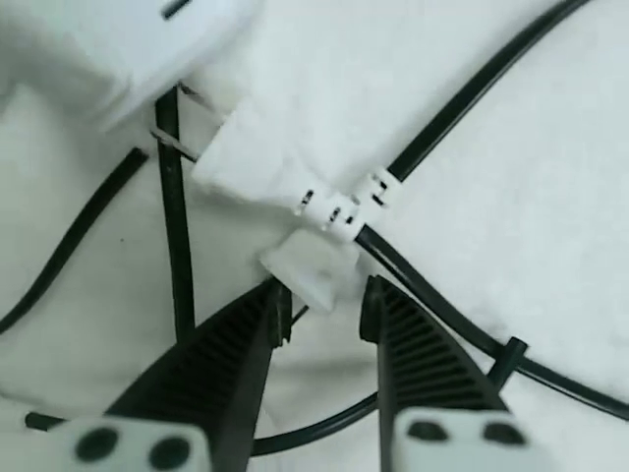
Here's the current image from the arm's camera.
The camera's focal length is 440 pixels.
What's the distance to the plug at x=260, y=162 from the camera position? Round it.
11cm
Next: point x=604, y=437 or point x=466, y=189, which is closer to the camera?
point x=466, y=189
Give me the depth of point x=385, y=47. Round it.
10cm
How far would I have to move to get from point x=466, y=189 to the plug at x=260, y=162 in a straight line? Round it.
5cm
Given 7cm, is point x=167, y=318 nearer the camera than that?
no
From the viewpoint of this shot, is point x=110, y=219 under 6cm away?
no
